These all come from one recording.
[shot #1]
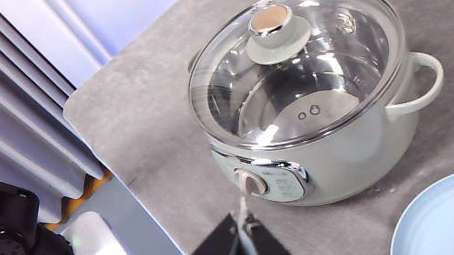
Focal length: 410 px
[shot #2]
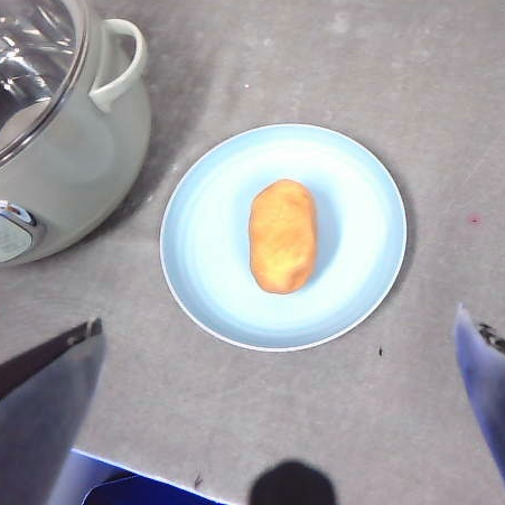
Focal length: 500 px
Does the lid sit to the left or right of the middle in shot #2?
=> Left
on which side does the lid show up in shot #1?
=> Right
